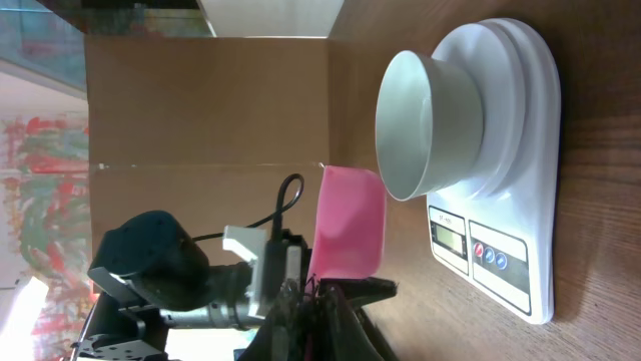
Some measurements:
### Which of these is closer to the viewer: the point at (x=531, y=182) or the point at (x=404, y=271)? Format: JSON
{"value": "point at (x=531, y=182)"}

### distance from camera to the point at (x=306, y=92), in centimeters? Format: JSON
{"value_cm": 107.5}

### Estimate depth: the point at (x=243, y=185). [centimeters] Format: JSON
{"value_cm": 106.8}

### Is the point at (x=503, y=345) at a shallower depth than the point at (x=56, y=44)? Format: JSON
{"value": true}

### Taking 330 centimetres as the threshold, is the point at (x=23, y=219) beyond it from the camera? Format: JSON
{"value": false}

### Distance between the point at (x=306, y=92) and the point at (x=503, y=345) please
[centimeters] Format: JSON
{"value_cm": 92.9}

